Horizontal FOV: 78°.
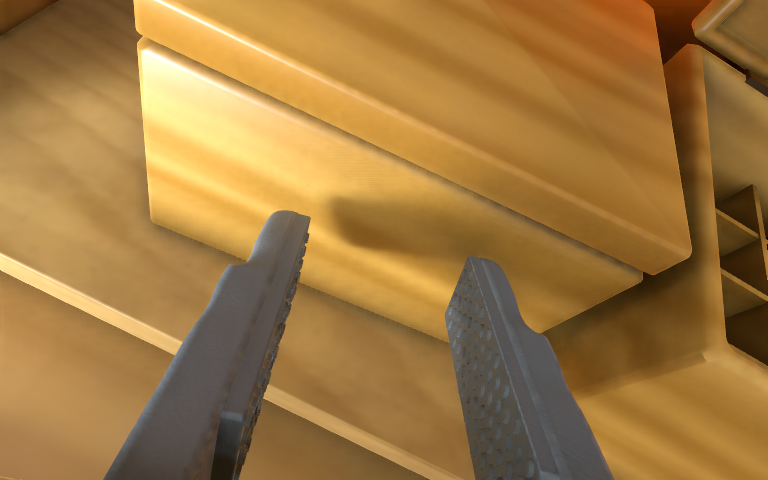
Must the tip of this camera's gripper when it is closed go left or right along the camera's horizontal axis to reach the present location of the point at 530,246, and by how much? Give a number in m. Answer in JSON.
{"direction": "right", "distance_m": 0.043}

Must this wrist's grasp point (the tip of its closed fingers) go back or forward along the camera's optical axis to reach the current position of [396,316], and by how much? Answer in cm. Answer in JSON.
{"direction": "forward", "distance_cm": 4.7}

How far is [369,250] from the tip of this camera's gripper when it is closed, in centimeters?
1.3

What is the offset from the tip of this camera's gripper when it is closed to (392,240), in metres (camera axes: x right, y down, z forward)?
(0.003, -0.003, 0.005)

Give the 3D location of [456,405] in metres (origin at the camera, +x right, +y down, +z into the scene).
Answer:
(0.029, 0.066, 0.190)

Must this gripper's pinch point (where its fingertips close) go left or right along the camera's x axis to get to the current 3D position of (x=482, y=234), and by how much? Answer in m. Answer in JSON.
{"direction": "right", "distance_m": 0.029}

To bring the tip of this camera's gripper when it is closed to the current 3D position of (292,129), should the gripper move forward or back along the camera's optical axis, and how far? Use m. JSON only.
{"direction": "back", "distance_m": 0.024}

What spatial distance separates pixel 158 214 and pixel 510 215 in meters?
0.124

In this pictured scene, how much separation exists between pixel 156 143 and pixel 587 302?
0.463 feet

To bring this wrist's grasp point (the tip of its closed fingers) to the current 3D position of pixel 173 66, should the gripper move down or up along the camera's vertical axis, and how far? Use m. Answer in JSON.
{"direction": "up", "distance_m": 0.045}

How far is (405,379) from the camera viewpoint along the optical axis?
0.187 m

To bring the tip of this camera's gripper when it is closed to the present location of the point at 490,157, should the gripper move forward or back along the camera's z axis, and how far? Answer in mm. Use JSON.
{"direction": "back", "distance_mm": 31}

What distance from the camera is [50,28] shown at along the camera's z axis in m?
0.206

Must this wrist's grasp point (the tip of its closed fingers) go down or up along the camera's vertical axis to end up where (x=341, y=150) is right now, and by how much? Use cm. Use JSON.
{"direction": "up", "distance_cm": 2.7}

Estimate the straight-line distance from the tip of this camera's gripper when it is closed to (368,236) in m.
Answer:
0.009

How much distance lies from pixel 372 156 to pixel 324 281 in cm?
7.3

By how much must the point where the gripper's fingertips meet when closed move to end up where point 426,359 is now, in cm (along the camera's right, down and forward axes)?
(1.8, 4.6, 4.8)

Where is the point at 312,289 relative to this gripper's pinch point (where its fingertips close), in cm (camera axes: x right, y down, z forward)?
(-2.8, 1.7, 4.5)

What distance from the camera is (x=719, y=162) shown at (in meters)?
0.239

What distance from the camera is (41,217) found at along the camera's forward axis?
167 millimetres
